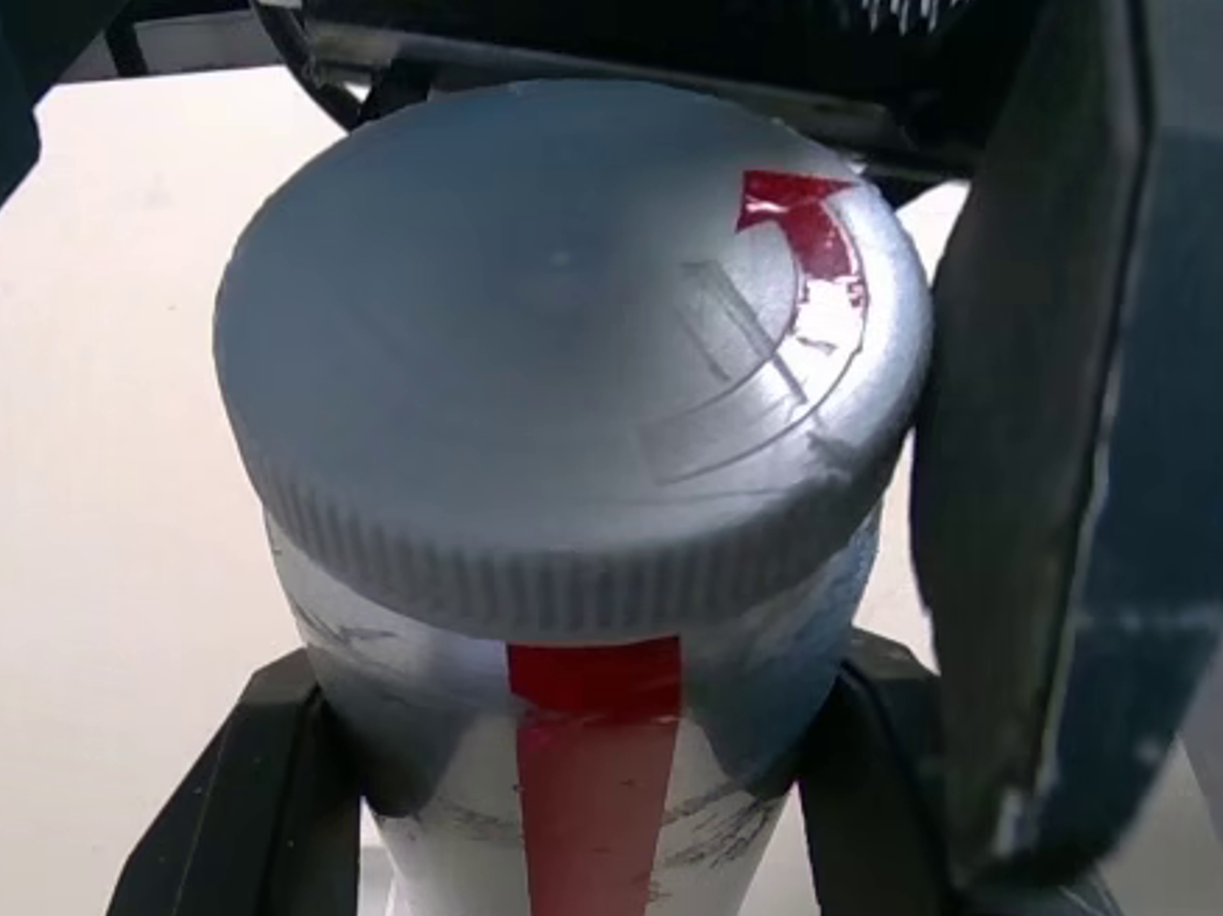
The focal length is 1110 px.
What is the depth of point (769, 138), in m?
0.090
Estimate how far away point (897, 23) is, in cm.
9.4
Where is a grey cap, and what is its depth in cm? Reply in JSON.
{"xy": [571, 350], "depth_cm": 7.8}
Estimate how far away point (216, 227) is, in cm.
54.1
